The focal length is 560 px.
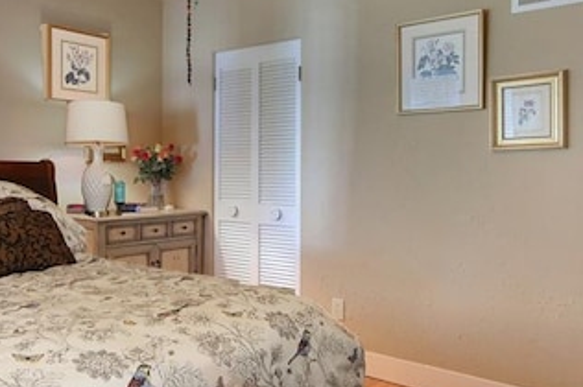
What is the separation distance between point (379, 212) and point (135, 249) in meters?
1.55

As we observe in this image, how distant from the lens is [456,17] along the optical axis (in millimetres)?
2884

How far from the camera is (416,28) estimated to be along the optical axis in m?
3.04

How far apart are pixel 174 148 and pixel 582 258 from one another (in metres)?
2.93

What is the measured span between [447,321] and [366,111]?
1.27m

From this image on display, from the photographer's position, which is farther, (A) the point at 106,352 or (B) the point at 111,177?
(B) the point at 111,177

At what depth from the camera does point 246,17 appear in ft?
12.7

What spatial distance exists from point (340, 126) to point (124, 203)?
5.40ft

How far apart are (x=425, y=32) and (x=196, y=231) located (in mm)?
2089

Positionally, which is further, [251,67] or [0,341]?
[251,67]

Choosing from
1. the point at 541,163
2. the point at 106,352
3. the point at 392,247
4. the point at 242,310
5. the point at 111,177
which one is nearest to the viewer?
the point at 106,352

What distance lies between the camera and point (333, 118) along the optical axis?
3.42 m

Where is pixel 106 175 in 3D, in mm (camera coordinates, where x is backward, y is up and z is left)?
(-3664, 105, 1142)

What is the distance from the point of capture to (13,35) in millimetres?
3575

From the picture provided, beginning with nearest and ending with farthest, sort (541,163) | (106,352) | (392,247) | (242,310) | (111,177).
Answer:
(106,352), (242,310), (541,163), (392,247), (111,177)

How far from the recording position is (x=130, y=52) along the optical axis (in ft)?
13.7

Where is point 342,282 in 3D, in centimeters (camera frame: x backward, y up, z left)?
(-341, -55, -32)

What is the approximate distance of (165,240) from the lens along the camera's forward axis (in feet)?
12.6

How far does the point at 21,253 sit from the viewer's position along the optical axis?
243cm

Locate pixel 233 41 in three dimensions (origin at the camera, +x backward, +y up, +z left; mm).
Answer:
(-3965, 1041, 384)

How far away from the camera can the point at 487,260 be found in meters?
2.79

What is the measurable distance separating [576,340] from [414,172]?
1.18 m

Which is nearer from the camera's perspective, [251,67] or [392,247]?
[392,247]
